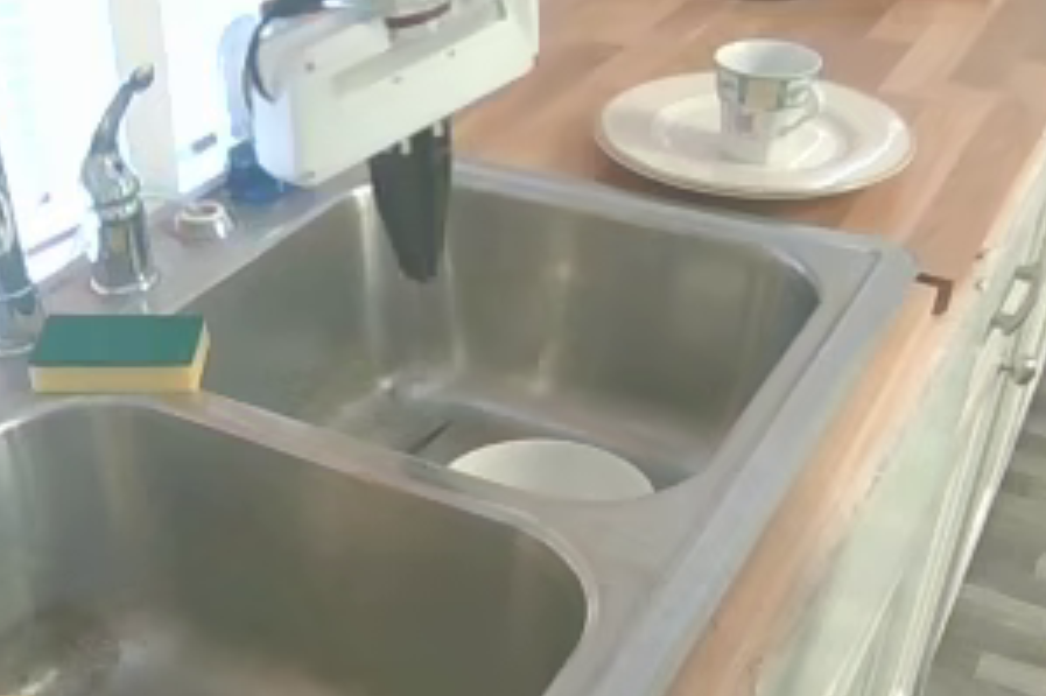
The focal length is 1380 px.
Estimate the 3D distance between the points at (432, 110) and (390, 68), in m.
0.04
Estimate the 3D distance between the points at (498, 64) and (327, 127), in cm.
13.7
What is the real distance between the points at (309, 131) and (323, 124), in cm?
1.0
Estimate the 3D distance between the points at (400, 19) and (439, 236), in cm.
14.4
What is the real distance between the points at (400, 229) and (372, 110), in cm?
9.3
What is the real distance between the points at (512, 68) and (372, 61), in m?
0.12
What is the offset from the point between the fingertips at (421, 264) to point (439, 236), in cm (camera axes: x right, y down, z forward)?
1.0, -1.5, -1.4
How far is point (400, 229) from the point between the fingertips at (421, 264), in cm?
3.4
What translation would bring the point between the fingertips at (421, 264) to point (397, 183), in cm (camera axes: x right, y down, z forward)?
-1.6, -4.0, -5.2
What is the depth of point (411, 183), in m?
0.79
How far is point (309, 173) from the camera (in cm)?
72.3
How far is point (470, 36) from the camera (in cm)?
77.7
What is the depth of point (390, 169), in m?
0.78
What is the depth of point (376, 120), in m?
0.74
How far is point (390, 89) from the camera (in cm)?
74.5
